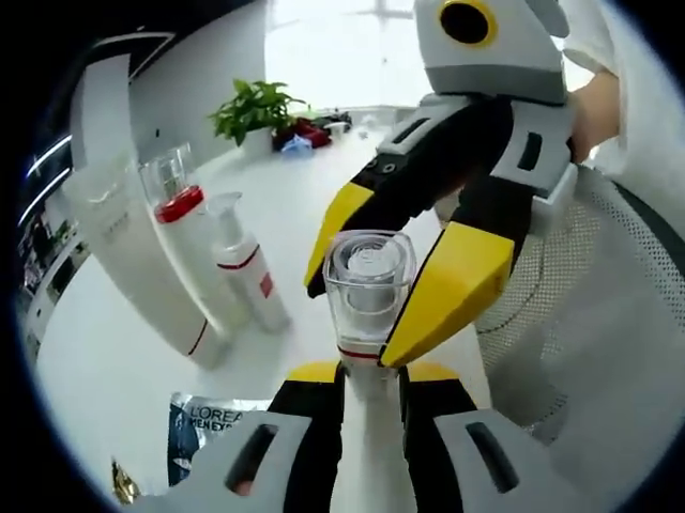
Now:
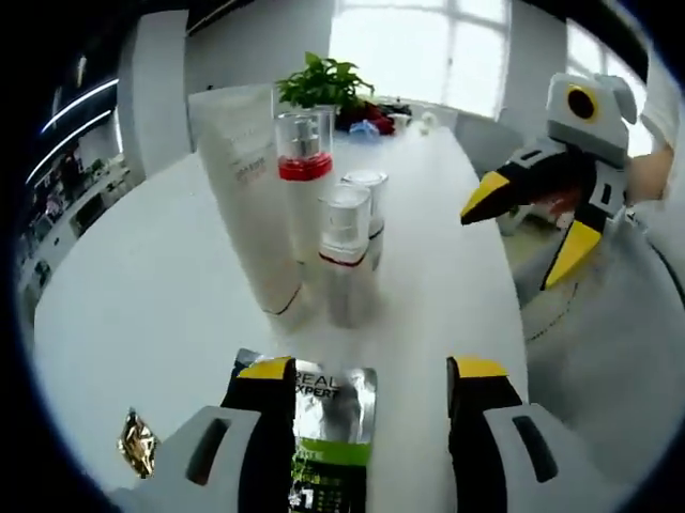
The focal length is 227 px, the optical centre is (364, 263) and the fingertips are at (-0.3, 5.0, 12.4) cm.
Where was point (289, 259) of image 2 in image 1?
[184, 297]
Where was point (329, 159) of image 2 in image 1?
[194, 193]
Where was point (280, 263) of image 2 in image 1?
[177, 303]
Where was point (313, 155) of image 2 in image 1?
[182, 190]
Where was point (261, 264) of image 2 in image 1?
[158, 309]
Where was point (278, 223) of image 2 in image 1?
[159, 267]
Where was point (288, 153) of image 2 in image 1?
[159, 197]
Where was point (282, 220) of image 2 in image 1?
[163, 263]
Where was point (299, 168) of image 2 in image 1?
[171, 209]
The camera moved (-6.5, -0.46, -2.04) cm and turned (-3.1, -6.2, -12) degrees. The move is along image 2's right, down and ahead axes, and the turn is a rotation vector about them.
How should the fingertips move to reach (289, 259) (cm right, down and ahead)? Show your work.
Same point in image 1: (184, 297)
Lens distortion: too large to triangulate
Depth ≈ 16.2 cm
Right of the camera ≈ -5.6 cm
Down from the camera ≈ -0.3 cm
From the fingertips = (right, down, depth) - fingertips = (-5.6, -0.3, 16.2) - (-0.3, 5.0, 12.4) = (-5.3, -5.3, 3.8) cm
Would the fingertips close on that exact spot? no
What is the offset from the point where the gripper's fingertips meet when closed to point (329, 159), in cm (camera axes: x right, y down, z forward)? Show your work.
Same point in image 1: (194, 193)
Lens distortion: too large to triangulate
Depth ≈ 15.3 cm
Right of the camera ≈ -2.6 cm
Down from the camera ≈ -7.6 cm
From the fingertips = (right, down, depth) - fingertips = (-2.6, -7.6, 15.3) - (-0.3, 5.0, 12.4) = (-2.3, -12.6, 2.9) cm
Would the fingertips close on that exact spot? no
